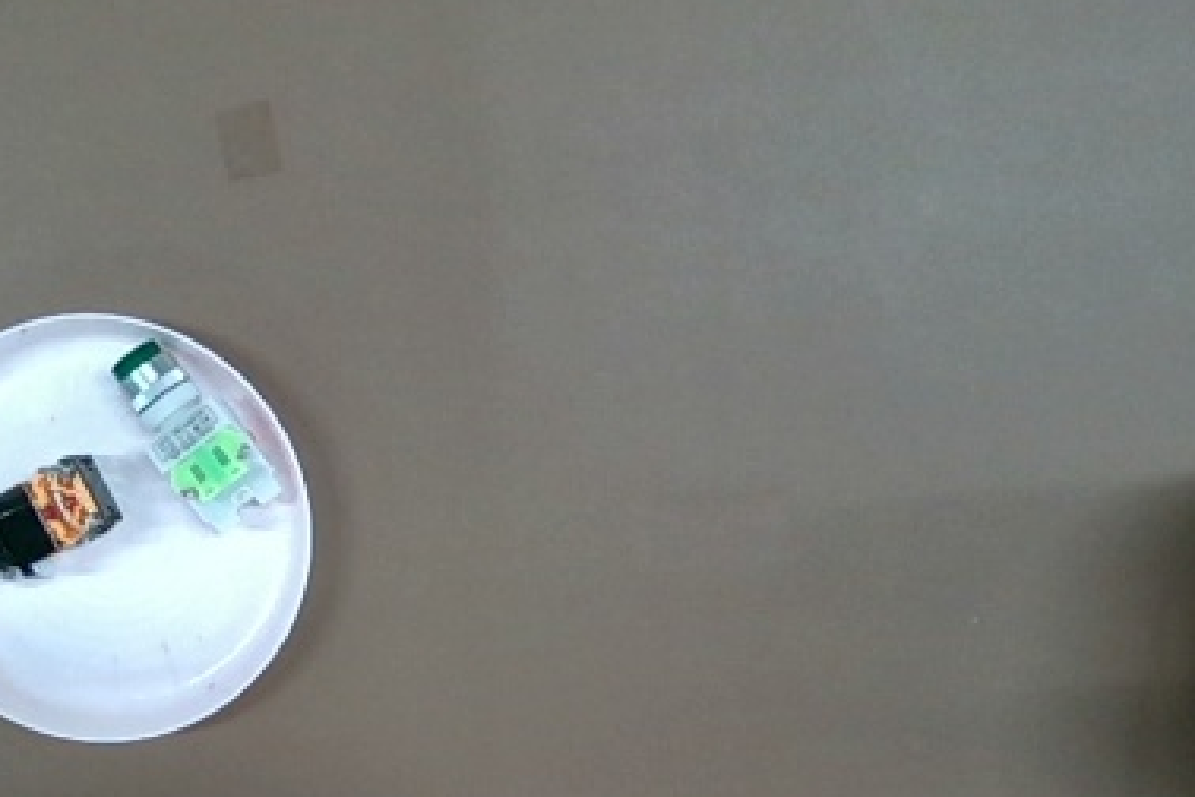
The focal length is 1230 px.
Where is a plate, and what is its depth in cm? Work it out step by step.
Pixel: (147, 627)
Endpoints: (96, 314), (96, 741)
Span in pixels = 741 − 314 = 427 px
Real span ≈ 18.6 cm
Depth = focal length × real span ÷ span in pixels = 1230 × 18.6 ÷ 427 = 53.6 cm
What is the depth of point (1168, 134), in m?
0.513
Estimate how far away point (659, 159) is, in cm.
51.6
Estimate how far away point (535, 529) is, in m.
0.541
